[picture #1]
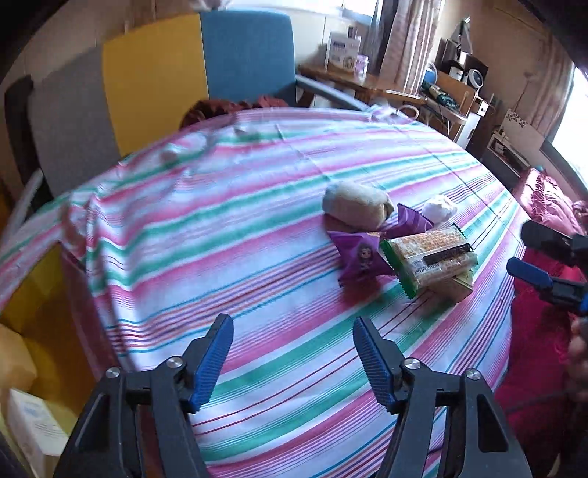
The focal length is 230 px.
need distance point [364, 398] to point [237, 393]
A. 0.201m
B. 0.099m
B.

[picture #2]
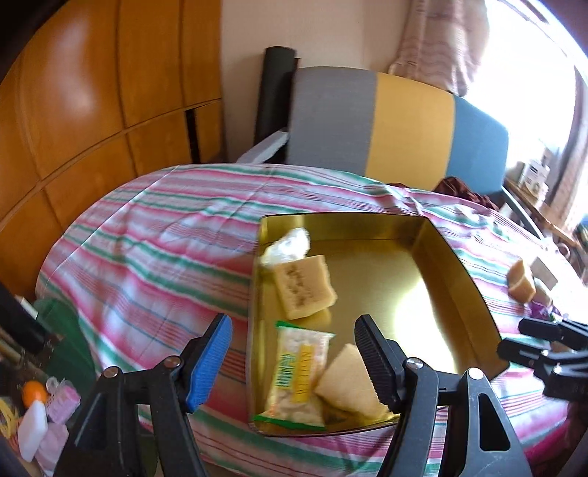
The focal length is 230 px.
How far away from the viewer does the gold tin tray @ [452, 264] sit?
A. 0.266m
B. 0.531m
A.

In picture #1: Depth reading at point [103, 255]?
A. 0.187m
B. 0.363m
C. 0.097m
A.

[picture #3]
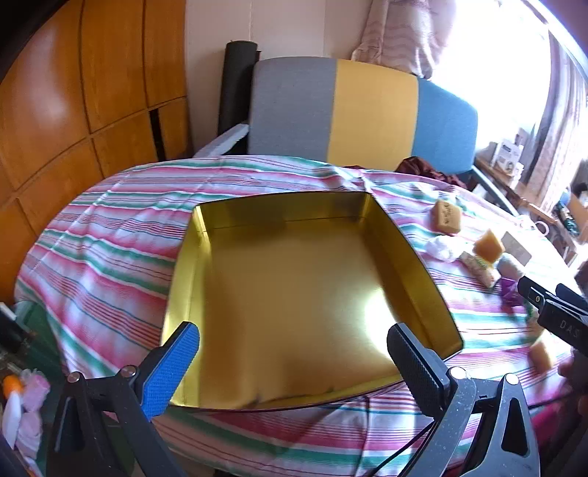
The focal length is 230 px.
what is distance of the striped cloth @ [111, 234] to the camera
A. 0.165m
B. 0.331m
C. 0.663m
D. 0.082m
B.

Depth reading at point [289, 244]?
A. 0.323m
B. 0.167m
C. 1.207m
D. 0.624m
A.

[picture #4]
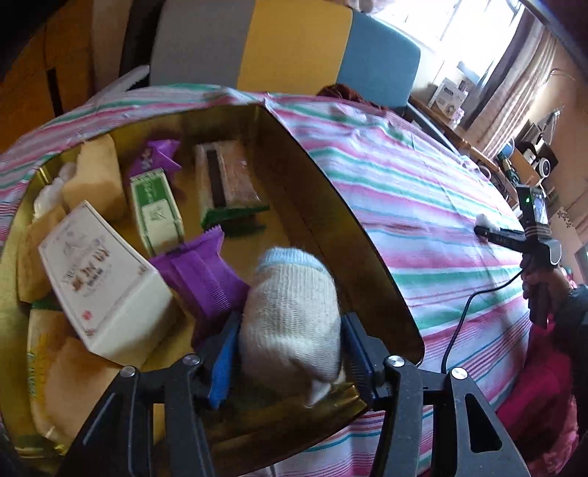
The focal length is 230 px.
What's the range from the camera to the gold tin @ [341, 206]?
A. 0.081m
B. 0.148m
B.

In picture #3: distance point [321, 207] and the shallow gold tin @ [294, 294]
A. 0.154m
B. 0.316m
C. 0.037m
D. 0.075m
A.

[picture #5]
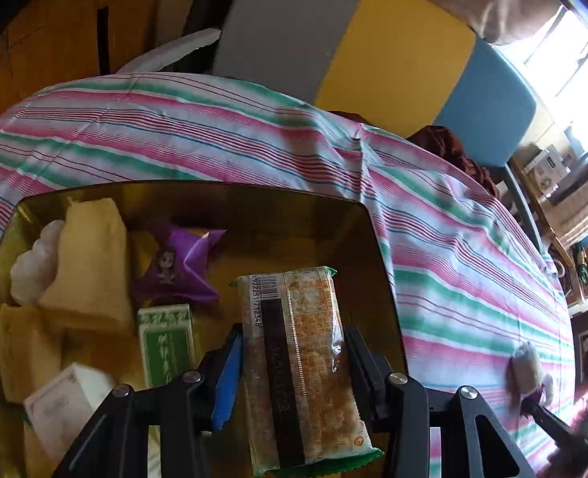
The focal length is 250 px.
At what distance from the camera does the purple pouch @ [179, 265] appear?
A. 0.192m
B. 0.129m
B.

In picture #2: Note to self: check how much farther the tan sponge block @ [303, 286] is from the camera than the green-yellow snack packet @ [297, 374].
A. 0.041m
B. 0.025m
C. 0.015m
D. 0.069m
D.

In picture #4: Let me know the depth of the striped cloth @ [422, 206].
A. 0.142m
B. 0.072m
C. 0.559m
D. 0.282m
D.

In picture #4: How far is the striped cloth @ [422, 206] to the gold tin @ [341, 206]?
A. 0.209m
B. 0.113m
A.

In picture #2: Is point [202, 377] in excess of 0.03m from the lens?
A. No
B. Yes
B.

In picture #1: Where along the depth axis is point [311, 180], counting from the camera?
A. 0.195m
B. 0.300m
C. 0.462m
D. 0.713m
B.

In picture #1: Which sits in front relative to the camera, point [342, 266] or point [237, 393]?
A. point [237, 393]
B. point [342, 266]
A.

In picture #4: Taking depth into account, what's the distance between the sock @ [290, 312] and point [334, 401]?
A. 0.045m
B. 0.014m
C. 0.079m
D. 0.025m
C.

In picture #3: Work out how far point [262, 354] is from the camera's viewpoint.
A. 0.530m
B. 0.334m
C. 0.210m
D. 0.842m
C.

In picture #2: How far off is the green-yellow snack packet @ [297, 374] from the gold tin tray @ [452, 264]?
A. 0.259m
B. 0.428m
A.

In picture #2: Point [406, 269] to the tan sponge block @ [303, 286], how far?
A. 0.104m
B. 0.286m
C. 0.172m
C.

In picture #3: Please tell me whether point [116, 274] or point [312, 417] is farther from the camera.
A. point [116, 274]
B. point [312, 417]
A.

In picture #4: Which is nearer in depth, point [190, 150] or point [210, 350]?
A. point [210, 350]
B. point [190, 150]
A.

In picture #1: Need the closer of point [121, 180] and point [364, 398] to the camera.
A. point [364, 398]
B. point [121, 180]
A.

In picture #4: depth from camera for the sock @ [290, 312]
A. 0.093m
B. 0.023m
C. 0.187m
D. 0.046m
A.

